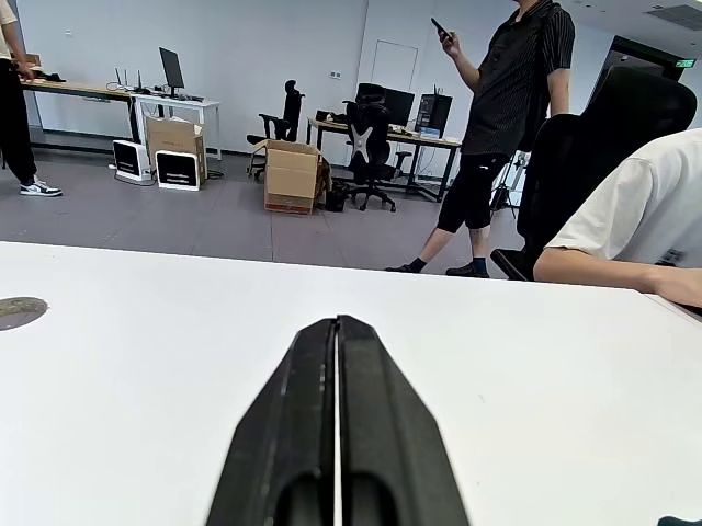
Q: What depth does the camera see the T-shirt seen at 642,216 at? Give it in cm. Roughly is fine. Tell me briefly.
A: Looks like 62 cm.
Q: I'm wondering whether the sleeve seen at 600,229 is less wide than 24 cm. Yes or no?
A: Yes.
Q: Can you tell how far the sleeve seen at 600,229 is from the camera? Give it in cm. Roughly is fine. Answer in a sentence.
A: It's 63 cm away.
